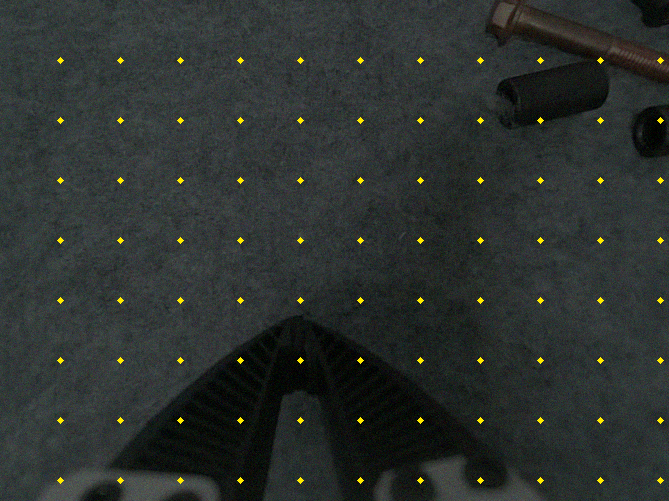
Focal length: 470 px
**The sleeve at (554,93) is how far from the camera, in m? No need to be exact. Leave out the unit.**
0.16

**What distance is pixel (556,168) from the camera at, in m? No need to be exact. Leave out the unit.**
0.17

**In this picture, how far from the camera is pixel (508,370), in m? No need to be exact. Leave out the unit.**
0.15

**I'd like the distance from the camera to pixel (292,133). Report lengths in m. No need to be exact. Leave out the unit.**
0.18

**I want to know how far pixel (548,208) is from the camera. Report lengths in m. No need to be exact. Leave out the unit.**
0.17

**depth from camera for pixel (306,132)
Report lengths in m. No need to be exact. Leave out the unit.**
0.18

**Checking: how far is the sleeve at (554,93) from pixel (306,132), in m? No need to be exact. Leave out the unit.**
0.09

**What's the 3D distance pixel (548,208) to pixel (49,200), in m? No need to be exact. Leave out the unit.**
0.18

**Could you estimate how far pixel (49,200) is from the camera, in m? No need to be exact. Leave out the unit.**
0.17

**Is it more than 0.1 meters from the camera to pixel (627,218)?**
Yes

